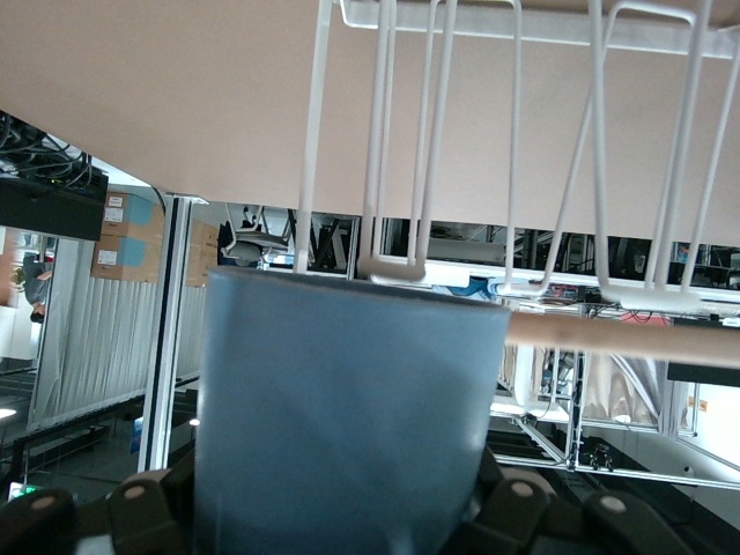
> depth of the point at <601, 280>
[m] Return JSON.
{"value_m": 0.242}
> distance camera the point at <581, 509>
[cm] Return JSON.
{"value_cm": 10.8}
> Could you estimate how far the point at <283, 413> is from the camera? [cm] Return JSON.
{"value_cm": 9.1}
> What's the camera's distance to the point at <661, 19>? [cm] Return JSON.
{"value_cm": 23.9}
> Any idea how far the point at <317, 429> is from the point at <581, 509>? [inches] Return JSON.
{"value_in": 2.7}
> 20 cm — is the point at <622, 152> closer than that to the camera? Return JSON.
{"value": false}
